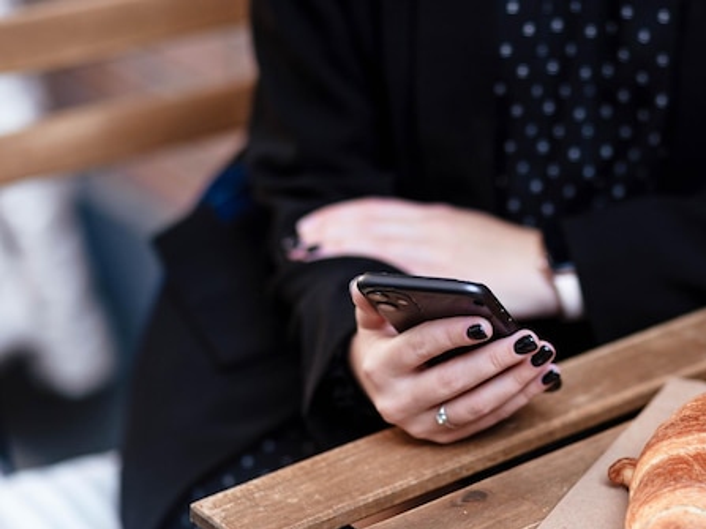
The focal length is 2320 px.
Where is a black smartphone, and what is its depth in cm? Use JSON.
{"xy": [433, 300], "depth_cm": 149.0}
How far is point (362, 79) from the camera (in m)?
1.924
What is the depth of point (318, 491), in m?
1.541
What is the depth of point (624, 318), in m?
1.804
